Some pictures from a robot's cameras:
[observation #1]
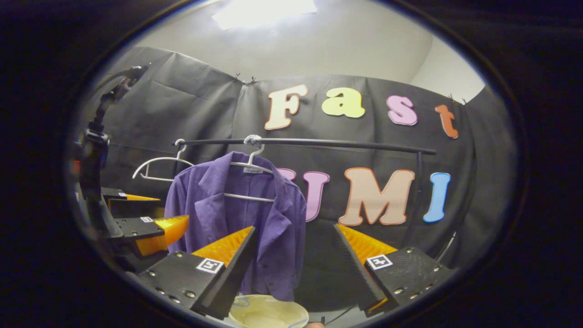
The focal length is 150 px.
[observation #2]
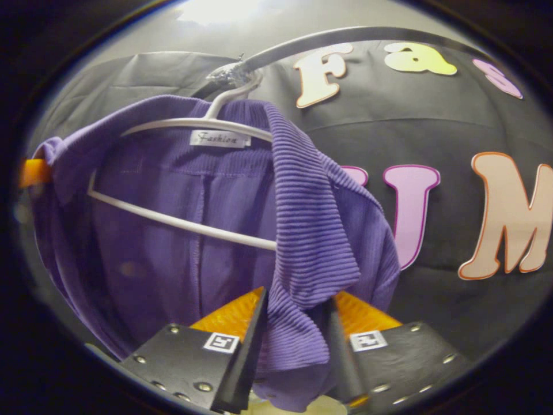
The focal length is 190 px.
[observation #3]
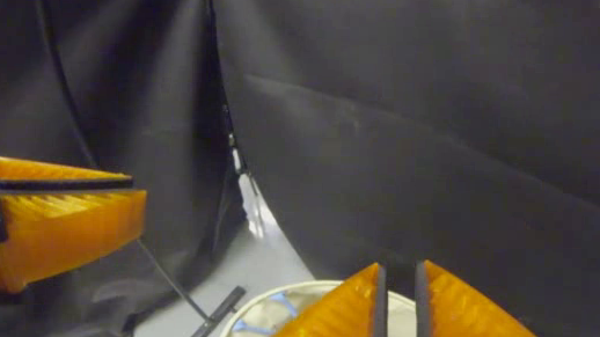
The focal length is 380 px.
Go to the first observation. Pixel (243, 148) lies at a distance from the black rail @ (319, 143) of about 598 millimeters.
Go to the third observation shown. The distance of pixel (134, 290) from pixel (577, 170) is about 1144 millimeters.
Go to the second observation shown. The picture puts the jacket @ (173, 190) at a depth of 148 millimeters.
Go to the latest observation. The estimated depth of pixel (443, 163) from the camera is 527 millimeters.
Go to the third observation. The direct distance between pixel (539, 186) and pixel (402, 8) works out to 341 millimeters.
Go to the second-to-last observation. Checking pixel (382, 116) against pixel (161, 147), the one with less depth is pixel (161, 147).
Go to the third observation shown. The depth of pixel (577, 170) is 380 millimeters.
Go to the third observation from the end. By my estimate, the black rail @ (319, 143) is 360 millimeters from the camera.
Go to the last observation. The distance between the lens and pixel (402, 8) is 429 millimeters.
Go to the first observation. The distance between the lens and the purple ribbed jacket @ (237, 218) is 339 millimeters.
